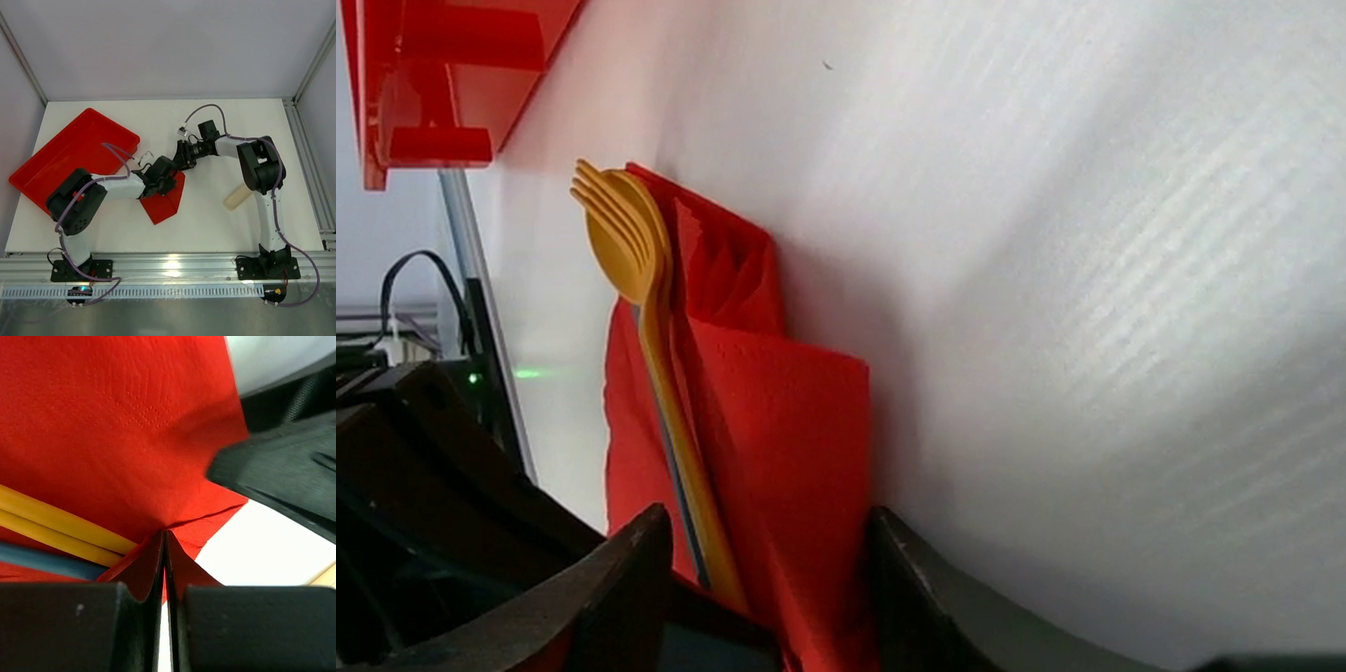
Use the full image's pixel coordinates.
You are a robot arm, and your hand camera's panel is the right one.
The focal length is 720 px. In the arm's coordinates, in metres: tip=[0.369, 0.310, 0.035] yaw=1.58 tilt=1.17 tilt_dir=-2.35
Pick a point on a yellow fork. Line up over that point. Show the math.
Yellow fork: pixel (629, 230)
Going straight down, the gripper lands at: (784, 516)
Error right in the picture ≈ -0.113 m
Error up in the picture ≈ 0.069 m
Picture right, in the arm's axes = (cos(yaw), sin(yaw)) = (cos(1.58), sin(1.58)) = (-0.009, 1.000)
Picture up, in the arm's axes = (-sin(yaw), cos(yaw)) = (-1.000, -0.009)
Move = error right * picture right + error up * picture up = -0.113 * (-0.009, 1.000) + 0.069 * (-1.000, -0.009) = (-0.068, -0.114) m
Goal = tip + move = (0.369, 0.310) + (-0.068, -0.114) = (0.301, 0.196) m
Length of the move = sqrt((-0.068)^2 + (-0.114)^2) = 0.133 m
Lined up to begin with (within 0.02 m)? 0.133 >= 0.02, so no
